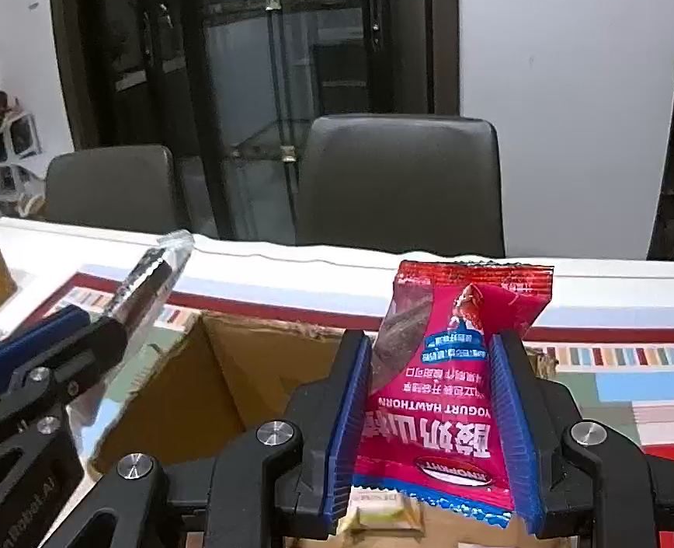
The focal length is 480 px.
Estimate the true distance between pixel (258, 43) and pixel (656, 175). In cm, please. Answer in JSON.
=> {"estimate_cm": 128.3}
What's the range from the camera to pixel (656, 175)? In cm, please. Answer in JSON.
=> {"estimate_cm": 109.2}
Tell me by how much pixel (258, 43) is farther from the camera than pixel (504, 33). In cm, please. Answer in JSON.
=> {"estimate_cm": 36.3}
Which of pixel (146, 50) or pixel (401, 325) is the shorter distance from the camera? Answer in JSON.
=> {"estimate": "pixel (401, 325)"}
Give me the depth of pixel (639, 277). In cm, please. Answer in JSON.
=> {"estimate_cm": 52.5}
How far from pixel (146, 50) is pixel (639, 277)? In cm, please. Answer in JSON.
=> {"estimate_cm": 174.2}
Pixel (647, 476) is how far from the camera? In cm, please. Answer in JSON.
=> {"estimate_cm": 6.2}
